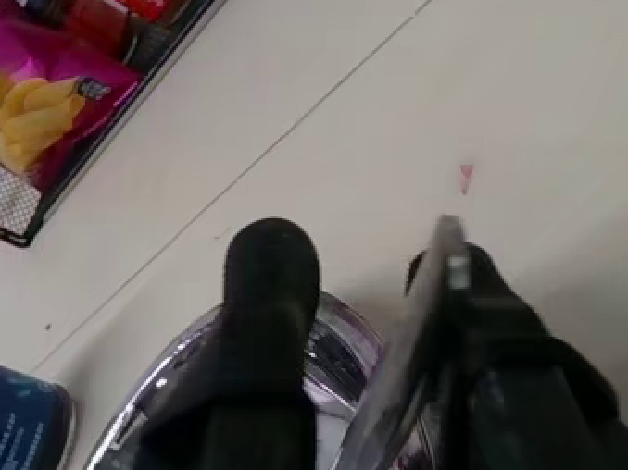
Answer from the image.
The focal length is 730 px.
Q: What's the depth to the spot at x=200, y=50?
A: approx. 39.0 centimeters
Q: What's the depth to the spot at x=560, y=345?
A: approx. 7.4 centimeters
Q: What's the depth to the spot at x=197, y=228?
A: approx. 28.1 centimeters
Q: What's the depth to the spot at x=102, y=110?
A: approx. 47.4 centimeters
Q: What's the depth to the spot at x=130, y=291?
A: approx. 30.8 centimeters
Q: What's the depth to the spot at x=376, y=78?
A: approx. 21.9 centimeters
